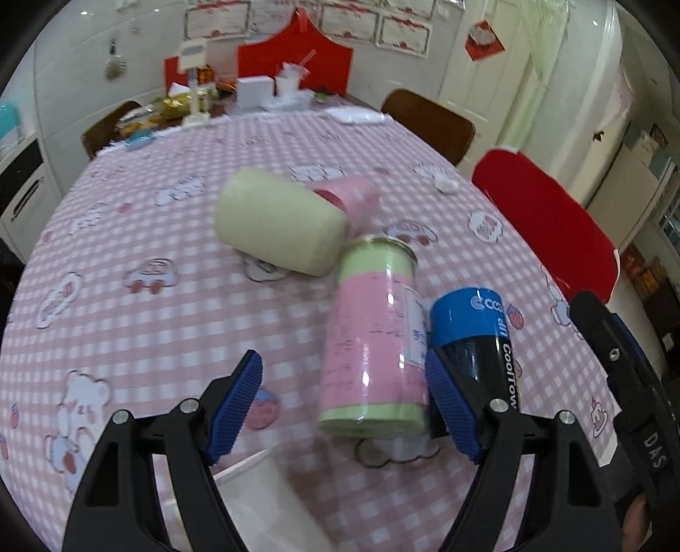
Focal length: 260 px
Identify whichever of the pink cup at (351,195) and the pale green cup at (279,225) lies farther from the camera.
the pink cup
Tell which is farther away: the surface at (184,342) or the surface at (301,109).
the surface at (301,109)
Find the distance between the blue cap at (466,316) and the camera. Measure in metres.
about 0.169 m
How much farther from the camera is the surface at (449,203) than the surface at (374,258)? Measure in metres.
about 0.193 m
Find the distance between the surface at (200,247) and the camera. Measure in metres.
about 0.248 m
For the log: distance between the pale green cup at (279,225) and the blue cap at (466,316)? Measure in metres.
about 0.155 m
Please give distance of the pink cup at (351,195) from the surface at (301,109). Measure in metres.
about 0.514 m
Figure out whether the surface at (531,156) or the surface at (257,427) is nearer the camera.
the surface at (257,427)
